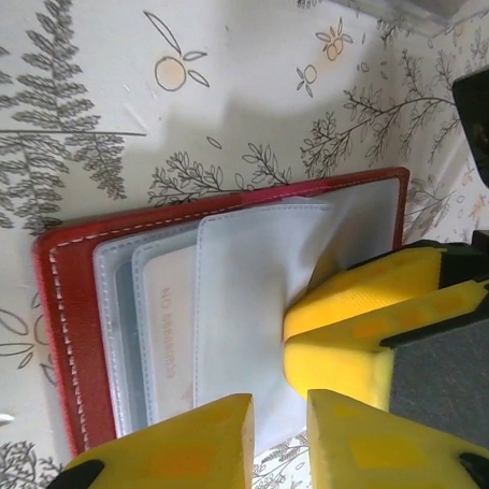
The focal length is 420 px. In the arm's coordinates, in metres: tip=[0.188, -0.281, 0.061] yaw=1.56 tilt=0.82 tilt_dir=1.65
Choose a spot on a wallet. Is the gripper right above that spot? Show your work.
Wallet: at (206, 273)
Where the gripper would land: (175, 343)
Gap right in the image ≈ 0.013 m
Gap up in the image ≈ 0.017 m
Image right, in the arm's axes = (cos(yaw), sin(yaw)) = (cos(1.56), sin(1.56)) = (0.011, 1.000)
Image up, in the arm's axes = (-sin(yaw), cos(yaw)) = (-1.000, 0.011)
Move = gap right × image right + gap up × image up = 0.013 × (0.011, 1.000) + 0.017 × (-1.000, 0.011) = (-0.017, 0.013) m
Target = tip + move = (0.188, -0.281) + (-0.017, 0.013) = (0.171, -0.268) m
Distance to move = √((-0.017)² + 0.013²) = 0.021 m
Lined up (within 0.02 m)? 0.021 ≥ 0.02, so no
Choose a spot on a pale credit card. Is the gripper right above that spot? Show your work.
Pale credit card: at (168, 273)
Where the gripper would land: (175, 343)
Gap right in the image ≈ 0.000 m
Gap up in the image ≈ 0.022 m
Image right, in the arm's axes = (cos(yaw), sin(yaw)) = (cos(1.56), sin(1.56)) = (0.011, 1.000)
Image up, in the arm's axes = (-sin(yaw), cos(yaw)) = (-1.000, 0.011)
Move = gap right × image right + gap up × image up = 0.000 × (0.011, 1.000) + 0.022 × (-1.000, 0.011) = (-0.022, 0.000) m
Target = tip + move = (0.188, -0.281) + (-0.022, 0.000) = (0.166, -0.281) m
Distance to move = √((-0.022)² + 0.000²) = 0.022 m
Lined up (within 0.02 m)? 0.022 ≥ 0.02, so no
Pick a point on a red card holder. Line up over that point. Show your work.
Red card holder: at (62, 252)
Where the gripper would land: (175, 343)
Gap right in the image ≈ -0.024 m
Gap up in the image ≈ 0.035 m
Image right, in the arm's axes = (cos(yaw), sin(yaw)) = (cos(1.56), sin(1.56)) = (0.011, 1.000)
Image up, in the arm's axes = (-sin(yaw), cos(yaw)) = (-1.000, 0.011)
Move = gap right × image right + gap up × image up = -0.024 × (0.011, 1.000) + 0.035 × (-1.000, 0.011) = (-0.035, -0.024) m
Target = tip + move = (0.188, -0.281) + (-0.035, -0.024) = (0.153, -0.305) m
Distance to move = √((-0.035)² + (-0.024)²) = 0.042 m
Lined up before the move (within 0.02 m)? 0.042 ≥ 0.02, so no
